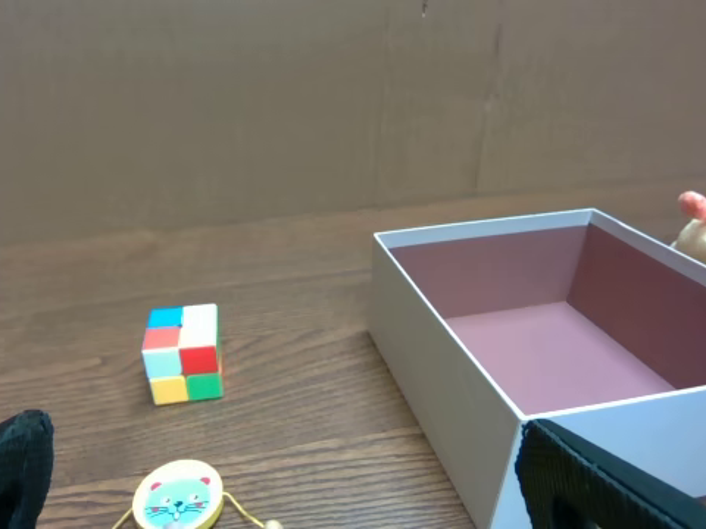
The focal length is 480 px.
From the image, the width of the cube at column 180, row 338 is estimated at 5.0 centimeters.
